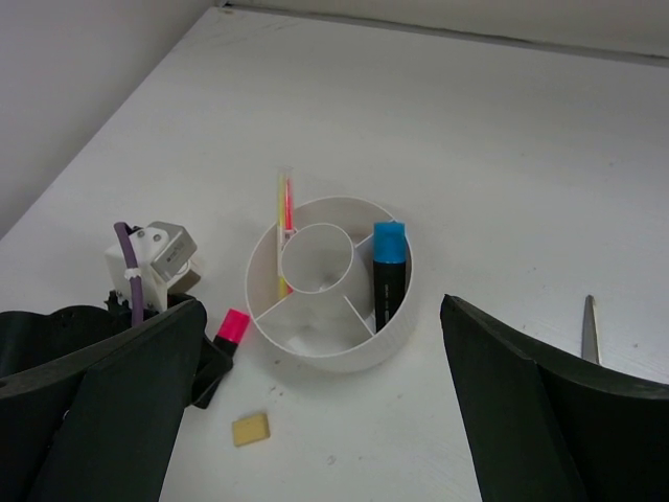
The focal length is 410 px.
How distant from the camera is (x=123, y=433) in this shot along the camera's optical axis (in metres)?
0.093

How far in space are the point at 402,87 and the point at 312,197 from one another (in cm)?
19.6

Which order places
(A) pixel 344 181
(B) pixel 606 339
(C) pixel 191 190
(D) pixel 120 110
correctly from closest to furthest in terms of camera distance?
(B) pixel 606 339
(A) pixel 344 181
(C) pixel 191 190
(D) pixel 120 110

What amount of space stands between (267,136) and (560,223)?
38.5 cm

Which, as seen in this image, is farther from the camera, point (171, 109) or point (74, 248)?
point (171, 109)

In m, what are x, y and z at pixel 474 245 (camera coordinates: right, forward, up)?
(0.140, 0.422, 0.009)

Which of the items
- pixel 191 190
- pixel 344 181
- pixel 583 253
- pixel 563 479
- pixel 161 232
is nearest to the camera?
pixel 563 479

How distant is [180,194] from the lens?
572mm

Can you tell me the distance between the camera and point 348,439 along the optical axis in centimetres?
37.1

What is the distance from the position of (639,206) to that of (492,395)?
395 mm

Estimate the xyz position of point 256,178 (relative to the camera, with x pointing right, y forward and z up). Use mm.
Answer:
(-106, 546, 100)

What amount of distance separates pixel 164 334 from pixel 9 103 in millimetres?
707

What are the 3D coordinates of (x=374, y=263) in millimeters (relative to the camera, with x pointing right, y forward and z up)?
(32, 351, -8)

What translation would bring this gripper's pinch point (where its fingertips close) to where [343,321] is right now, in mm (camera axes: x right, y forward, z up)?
(11, 210, -40)

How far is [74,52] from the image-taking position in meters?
0.653

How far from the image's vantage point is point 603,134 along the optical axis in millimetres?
437

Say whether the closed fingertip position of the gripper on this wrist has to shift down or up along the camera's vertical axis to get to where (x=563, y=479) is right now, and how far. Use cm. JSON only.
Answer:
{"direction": "down", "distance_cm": 1.9}

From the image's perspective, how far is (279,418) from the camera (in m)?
0.396

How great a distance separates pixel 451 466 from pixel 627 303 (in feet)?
0.686

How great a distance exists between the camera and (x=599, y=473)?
6.1 cm

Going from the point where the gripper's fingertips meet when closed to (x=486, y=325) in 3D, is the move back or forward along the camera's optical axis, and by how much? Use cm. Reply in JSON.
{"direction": "back", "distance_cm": 4.0}

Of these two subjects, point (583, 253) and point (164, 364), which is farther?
point (583, 253)

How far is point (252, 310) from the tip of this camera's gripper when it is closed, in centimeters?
21.5

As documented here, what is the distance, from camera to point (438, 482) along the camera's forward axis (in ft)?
1.108

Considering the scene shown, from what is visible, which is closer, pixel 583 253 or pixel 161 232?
pixel 161 232

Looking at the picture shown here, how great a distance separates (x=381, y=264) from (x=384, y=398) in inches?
5.07

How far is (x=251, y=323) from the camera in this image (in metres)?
0.451
